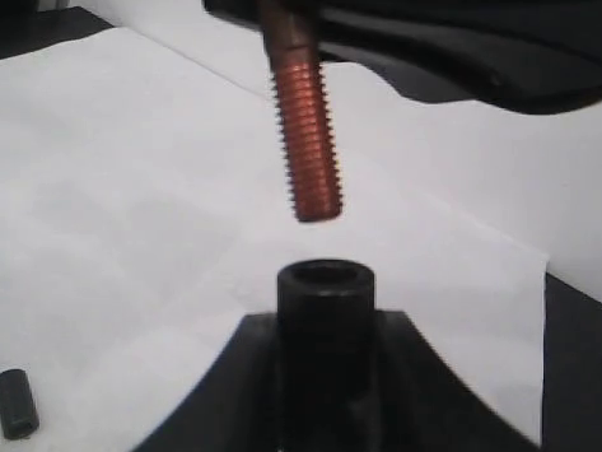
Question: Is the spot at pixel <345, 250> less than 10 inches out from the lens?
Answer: No.

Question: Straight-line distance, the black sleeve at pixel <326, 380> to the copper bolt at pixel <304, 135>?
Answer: 1.6 inches.

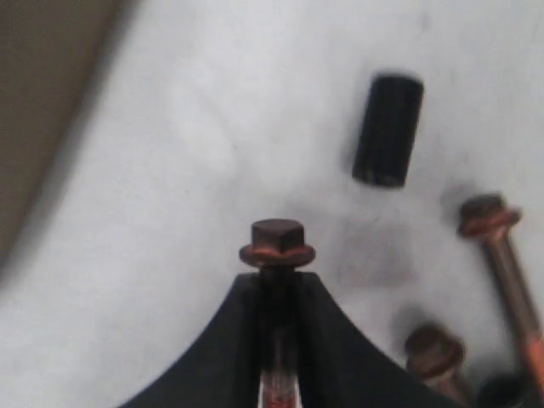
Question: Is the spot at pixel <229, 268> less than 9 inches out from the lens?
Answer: Yes.

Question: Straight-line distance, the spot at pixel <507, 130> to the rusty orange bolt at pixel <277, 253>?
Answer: 3.9 inches.

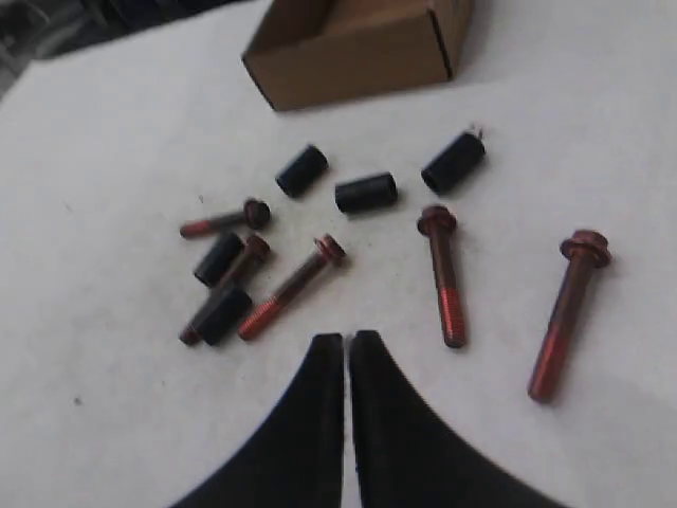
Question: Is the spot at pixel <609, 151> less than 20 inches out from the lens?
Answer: Yes.

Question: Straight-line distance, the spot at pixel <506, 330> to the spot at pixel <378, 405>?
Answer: 5.9 inches.

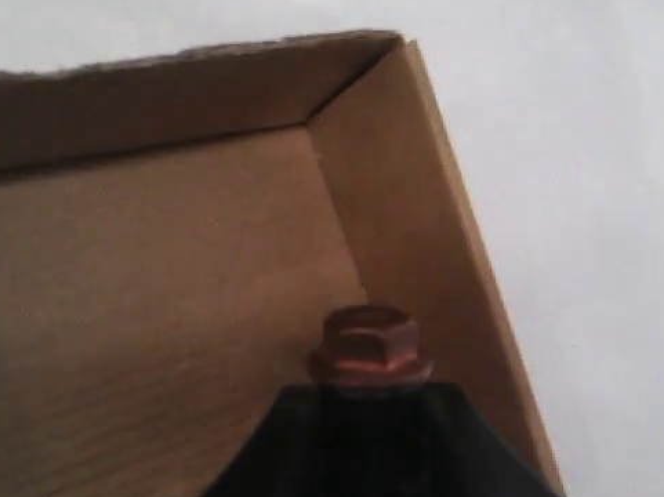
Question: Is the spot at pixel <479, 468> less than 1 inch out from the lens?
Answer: No.

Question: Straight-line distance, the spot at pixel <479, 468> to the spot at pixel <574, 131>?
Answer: 7.7 inches.

